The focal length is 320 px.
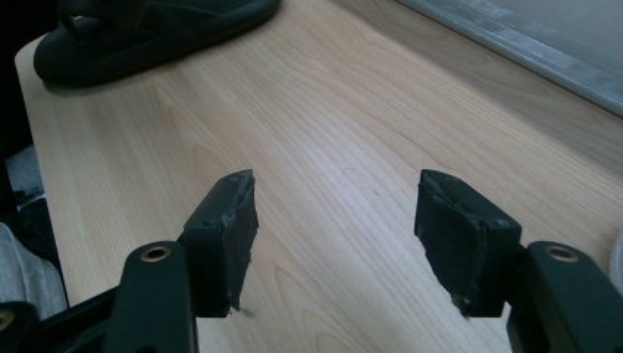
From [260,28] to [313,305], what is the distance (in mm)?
275

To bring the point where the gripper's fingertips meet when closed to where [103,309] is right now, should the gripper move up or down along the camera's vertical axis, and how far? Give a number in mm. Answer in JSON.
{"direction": "down", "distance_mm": 21}

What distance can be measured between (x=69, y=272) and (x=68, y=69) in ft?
0.716

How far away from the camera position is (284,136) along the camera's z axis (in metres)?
0.252

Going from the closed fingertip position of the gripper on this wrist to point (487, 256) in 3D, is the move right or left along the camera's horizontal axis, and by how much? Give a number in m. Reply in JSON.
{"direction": "right", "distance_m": 0.030}

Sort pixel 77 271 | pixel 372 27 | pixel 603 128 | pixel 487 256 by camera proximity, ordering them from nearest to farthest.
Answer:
pixel 487 256, pixel 603 128, pixel 77 271, pixel 372 27

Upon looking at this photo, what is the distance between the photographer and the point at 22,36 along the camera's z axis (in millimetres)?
427

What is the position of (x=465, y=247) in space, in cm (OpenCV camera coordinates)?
(3.6, 1.7, 7.5)

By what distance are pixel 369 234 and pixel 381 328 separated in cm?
5.4

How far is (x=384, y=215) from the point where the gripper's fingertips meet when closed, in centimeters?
10.1

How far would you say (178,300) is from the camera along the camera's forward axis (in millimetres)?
56

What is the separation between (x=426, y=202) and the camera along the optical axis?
9.2cm

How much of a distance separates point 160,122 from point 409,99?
21.5cm

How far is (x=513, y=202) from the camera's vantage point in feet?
0.631

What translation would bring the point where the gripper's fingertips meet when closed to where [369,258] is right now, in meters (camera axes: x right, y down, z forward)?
(0.027, 0.043, 0.080)

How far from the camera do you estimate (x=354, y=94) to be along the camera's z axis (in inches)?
10.22

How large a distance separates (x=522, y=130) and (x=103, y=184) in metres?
0.321

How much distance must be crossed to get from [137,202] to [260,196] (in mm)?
101

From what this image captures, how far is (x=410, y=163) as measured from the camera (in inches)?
8.60

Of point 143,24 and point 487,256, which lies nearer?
point 487,256

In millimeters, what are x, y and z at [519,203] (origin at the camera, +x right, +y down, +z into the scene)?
(126, 17, 191)

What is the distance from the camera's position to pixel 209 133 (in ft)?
0.882

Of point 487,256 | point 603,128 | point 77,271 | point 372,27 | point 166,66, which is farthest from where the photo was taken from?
point 166,66

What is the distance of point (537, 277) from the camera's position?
0.061 m

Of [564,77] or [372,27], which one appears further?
[372,27]

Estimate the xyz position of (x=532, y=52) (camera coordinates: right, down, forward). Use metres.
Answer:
(0.168, -0.094, 0.239)

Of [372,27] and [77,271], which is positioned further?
[372,27]
